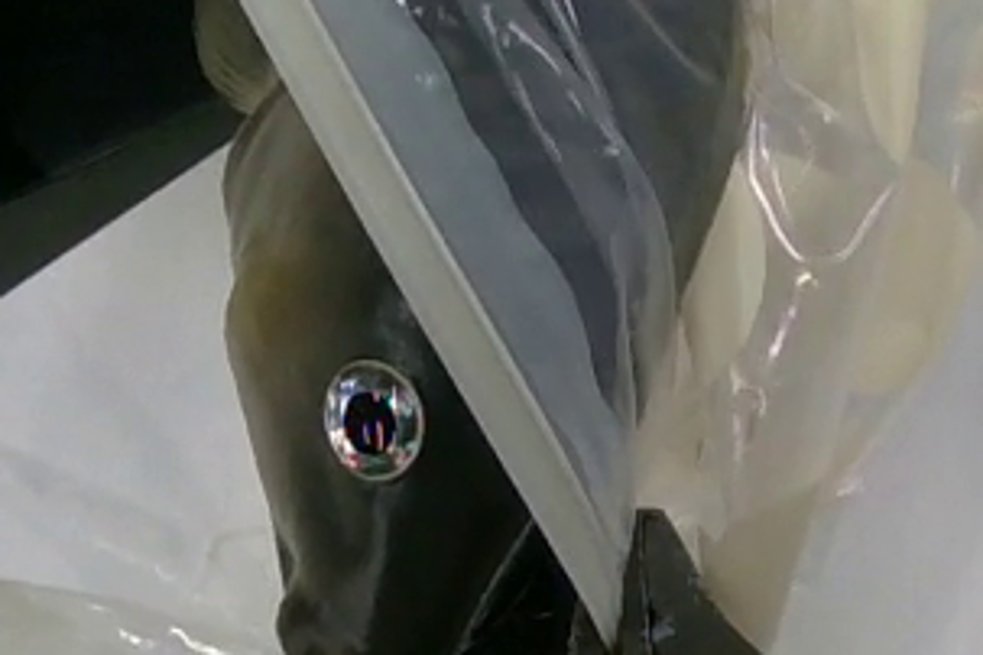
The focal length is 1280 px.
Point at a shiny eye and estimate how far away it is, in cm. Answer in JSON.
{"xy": [374, 416], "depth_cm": 12.1}
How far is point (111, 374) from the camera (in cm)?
26.6
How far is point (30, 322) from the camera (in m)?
0.28
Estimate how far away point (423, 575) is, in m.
0.12
